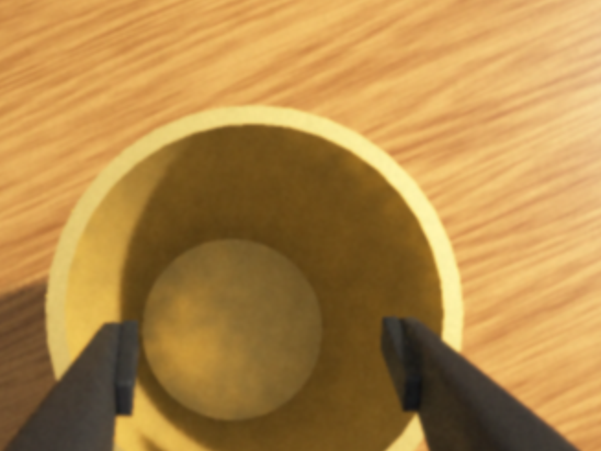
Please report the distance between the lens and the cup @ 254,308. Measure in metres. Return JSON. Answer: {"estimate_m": 0.241}
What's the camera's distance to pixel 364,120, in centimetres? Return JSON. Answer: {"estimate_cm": 25.4}
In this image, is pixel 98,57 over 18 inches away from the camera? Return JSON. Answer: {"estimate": false}
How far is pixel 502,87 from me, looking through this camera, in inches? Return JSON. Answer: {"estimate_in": 10.2}
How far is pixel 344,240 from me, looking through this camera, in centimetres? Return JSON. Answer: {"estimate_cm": 20.8}
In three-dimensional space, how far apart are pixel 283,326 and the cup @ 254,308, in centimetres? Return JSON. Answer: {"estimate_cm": 0.8}
